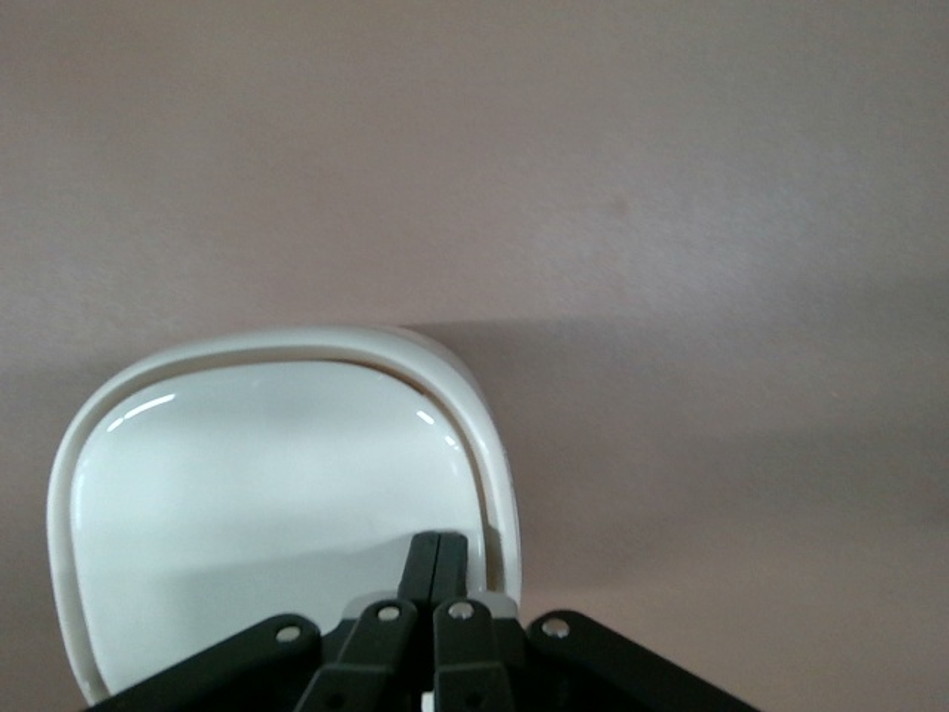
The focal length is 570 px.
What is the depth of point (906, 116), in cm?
26.8
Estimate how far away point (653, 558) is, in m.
0.292
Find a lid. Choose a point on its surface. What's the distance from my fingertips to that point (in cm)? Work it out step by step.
Where the fingertips would meet: pixel (445, 553), depth ≈ 15.5 cm
Lid: pixel (252, 478), depth ≈ 15.6 cm
Forward = object depth - fingertip depth = 15.6 - 15.5 = 0.1 cm
Right of the fingertips ≈ -5.3 cm
Down from the fingertips ≈ -2.0 cm
Total distance = √(forward² + right² + down²) = √(0.1² + (-5.3)² + (-2.0)²) = 5.7 cm
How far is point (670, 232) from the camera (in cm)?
27.5
